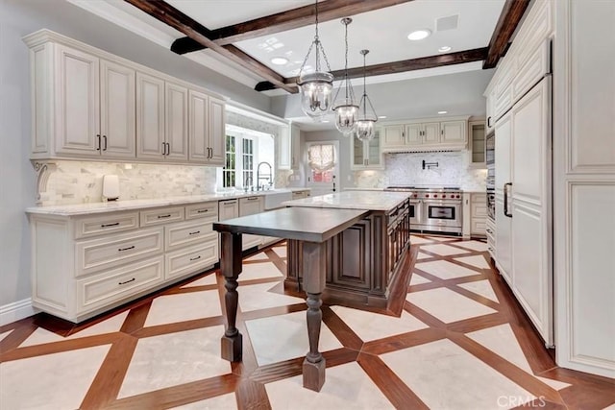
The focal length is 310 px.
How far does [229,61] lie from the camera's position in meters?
4.93

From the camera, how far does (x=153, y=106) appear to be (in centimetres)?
338

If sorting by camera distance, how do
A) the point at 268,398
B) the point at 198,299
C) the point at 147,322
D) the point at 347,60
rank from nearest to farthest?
the point at 268,398, the point at 147,322, the point at 198,299, the point at 347,60

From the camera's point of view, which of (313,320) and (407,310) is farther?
(407,310)

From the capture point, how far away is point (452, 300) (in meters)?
2.97

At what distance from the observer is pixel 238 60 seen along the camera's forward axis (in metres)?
4.54

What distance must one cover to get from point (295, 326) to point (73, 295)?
1.76m

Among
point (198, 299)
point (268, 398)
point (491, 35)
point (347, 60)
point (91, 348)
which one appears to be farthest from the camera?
point (347, 60)

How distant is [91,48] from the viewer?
2.72 m

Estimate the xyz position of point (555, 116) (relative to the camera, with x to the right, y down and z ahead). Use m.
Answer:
(1.50, -0.53, 1.86)

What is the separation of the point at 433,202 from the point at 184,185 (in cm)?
466

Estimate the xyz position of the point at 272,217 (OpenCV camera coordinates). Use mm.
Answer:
(-258, 92, 2271)

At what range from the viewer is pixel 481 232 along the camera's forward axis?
5824 millimetres

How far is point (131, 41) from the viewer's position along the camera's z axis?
3.51 meters

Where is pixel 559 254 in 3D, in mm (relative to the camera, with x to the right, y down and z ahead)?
(1527, 302, 1867)

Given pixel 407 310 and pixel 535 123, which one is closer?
pixel 535 123

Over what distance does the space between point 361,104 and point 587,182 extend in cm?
455

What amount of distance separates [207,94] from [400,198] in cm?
289

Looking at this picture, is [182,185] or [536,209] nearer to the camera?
[536,209]

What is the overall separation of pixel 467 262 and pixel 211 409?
381 centimetres

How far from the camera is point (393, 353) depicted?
6.75 ft

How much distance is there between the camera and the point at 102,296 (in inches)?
102

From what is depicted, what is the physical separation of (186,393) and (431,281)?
2747mm
